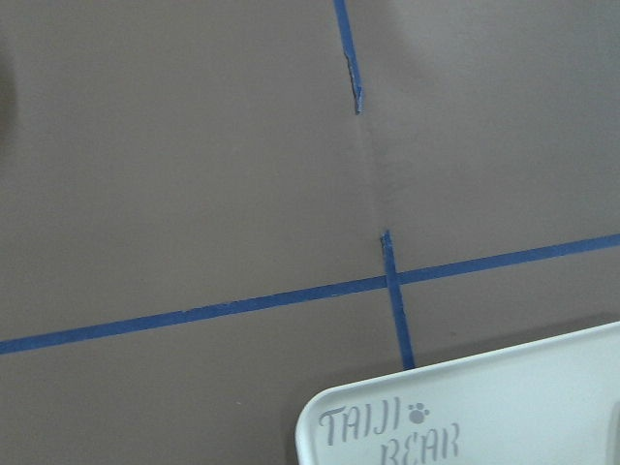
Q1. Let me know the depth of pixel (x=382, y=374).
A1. 35.2 cm

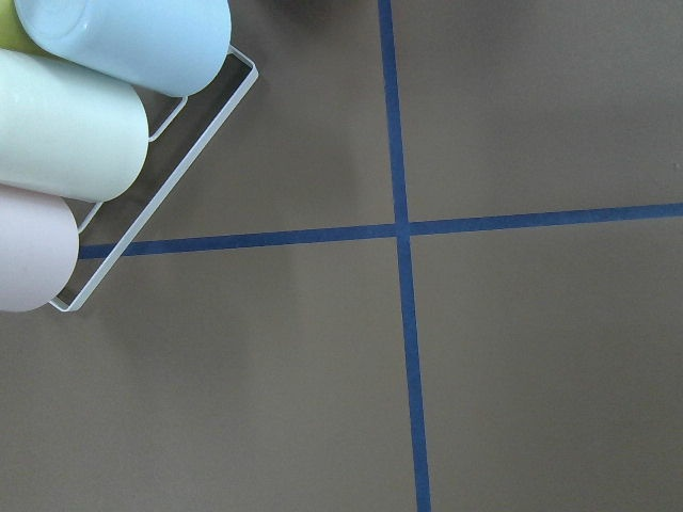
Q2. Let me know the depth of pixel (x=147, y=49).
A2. 24.8 cm

